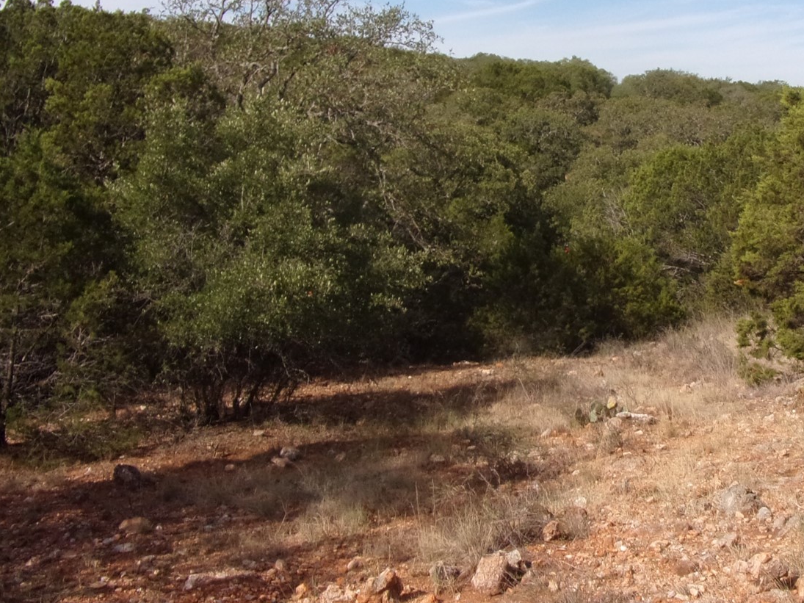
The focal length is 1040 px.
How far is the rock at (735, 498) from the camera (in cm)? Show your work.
Endpoints: (715, 501), (760, 501)
Physical size ≈ 25.5 cm
Apparent size = 760 - 715 = 45 px
Distance from the camera = focal length · physical size / apparent size = 1040 · 25.5 / 45 = 589.3 cm
